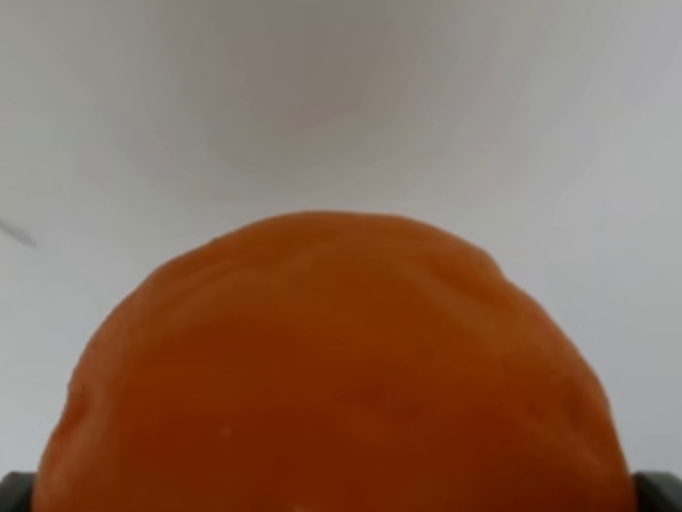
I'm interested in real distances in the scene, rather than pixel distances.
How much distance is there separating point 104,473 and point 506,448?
0.127ft

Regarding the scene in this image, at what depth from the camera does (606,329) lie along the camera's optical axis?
0.21 m

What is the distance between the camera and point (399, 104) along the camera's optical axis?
166mm

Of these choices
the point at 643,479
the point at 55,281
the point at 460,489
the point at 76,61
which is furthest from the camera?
the point at 55,281

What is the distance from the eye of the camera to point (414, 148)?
0.565 feet

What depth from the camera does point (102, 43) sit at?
15.5 cm

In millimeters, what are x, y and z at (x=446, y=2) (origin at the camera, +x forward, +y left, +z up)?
(155, -17, 42)

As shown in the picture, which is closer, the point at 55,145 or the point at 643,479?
the point at 643,479

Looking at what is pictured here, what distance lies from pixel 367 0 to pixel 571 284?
0.257 feet

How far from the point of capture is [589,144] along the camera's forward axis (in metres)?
0.17

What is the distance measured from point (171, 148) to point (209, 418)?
0.09 metres

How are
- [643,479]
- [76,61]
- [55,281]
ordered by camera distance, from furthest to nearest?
1. [55,281]
2. [76,61]
3. [643,479]

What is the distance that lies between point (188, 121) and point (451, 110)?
47 mm

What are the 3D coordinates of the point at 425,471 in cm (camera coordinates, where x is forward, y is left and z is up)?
(8.5, -0.8, -2.0)

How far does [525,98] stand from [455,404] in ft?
0.30

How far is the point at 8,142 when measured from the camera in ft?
0.54

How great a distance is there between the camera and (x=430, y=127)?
0.17 metres

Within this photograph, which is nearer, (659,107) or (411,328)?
(411,328)

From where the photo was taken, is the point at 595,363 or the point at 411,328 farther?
the point at 595,363

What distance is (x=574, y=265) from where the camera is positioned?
0.19 metres

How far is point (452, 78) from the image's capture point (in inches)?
6.44

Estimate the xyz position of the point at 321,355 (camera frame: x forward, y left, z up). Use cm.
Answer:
(8.8, 0.2, -1.0)

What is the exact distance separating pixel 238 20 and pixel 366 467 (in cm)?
9.3
